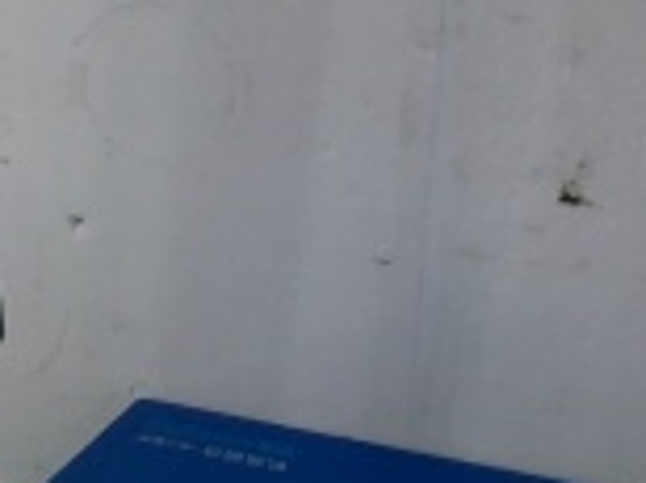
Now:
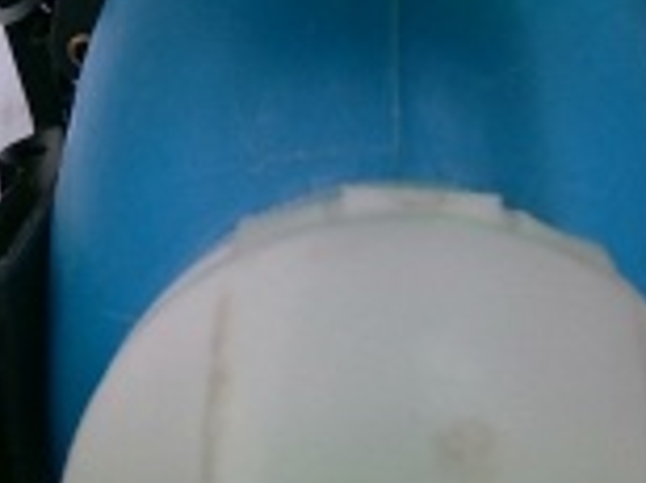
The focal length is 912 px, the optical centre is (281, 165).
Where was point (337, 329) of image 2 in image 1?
out of view
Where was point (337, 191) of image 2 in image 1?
out of view
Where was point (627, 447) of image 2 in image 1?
out of view
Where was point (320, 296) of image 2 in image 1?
out of view
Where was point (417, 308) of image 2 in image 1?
out of view
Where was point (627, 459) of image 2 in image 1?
out of view
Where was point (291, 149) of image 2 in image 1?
out of view
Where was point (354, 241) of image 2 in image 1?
out of view
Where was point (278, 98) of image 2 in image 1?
out of view
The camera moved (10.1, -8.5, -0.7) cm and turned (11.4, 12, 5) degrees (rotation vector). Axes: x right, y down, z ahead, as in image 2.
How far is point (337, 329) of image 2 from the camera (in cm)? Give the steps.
Match in image 1: out of view, so can't triangulate
Depth ≈ 5.5 cm
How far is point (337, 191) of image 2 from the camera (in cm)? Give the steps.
Match in image 1: out of view, so can't triangulate
Depth ≈ 6.7 cm
